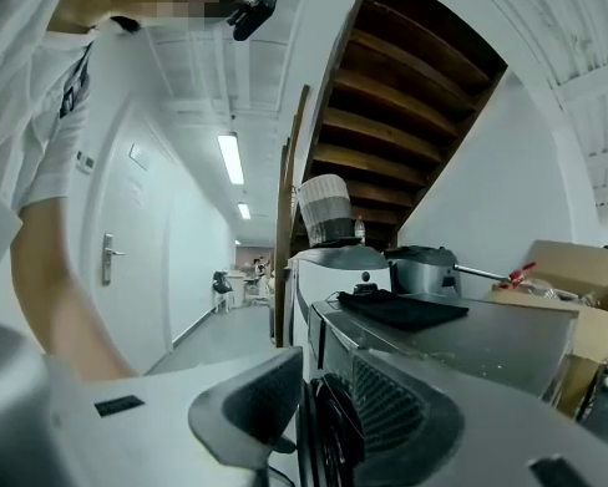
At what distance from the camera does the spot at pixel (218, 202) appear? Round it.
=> 373 cm.
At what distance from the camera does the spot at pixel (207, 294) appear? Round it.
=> 322 cm.
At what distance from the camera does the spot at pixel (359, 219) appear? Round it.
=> 119 cm.
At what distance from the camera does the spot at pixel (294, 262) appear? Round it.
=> 117 cm.
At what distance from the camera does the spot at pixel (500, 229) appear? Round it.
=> 98 cm.
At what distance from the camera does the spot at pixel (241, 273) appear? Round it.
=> 400 cm.
